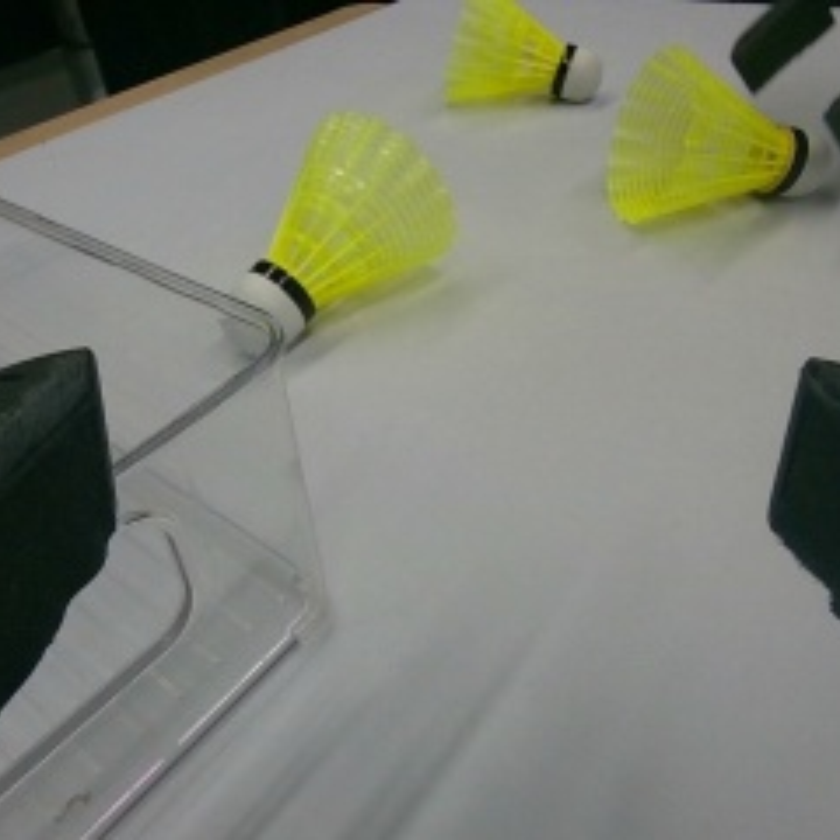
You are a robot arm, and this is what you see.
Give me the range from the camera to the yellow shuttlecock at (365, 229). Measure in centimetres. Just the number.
25.7

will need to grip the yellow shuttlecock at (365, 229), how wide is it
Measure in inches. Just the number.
1.9

